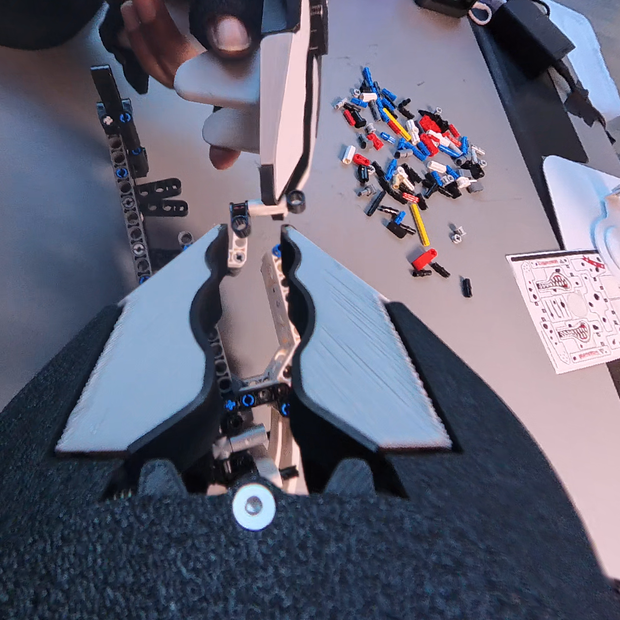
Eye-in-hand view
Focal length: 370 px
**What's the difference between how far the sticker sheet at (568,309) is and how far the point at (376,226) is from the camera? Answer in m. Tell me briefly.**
0.065 m farther.

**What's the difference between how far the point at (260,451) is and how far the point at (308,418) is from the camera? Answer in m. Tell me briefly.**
0.102 m farther.

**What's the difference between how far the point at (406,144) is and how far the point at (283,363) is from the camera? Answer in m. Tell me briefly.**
0.168 m farther.

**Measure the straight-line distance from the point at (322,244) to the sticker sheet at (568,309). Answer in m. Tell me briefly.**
Looks like 0.248 m.

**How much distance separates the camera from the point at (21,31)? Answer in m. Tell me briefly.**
Its depth is about 0.211 m.

